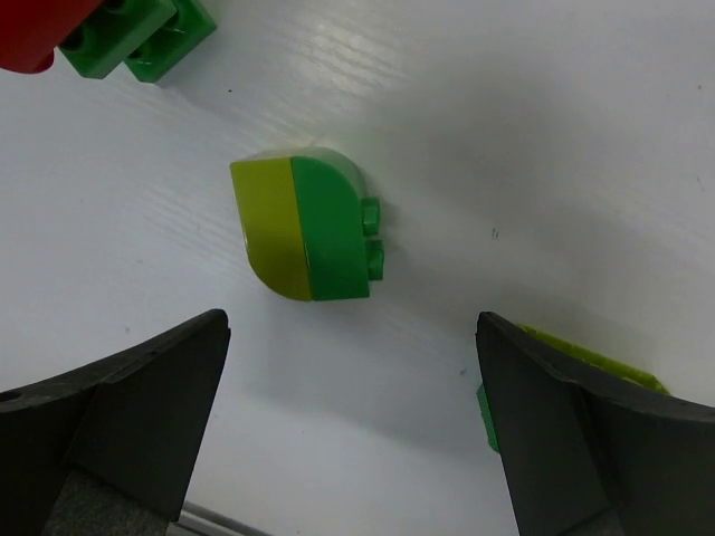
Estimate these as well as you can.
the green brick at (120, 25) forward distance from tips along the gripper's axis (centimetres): 4.0
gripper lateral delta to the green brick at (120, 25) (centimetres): 6.0 to the left
